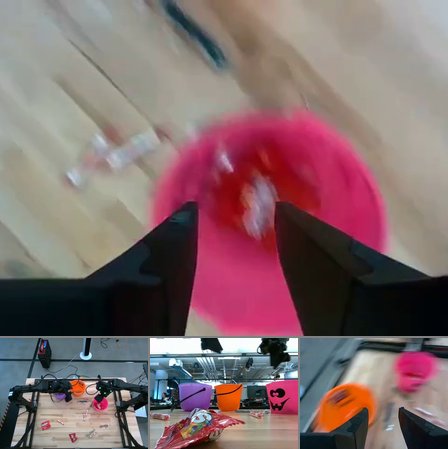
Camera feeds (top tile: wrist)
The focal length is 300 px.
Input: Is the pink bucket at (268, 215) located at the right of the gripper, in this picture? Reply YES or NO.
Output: YES
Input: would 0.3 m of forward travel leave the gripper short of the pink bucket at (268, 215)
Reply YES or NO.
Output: NO
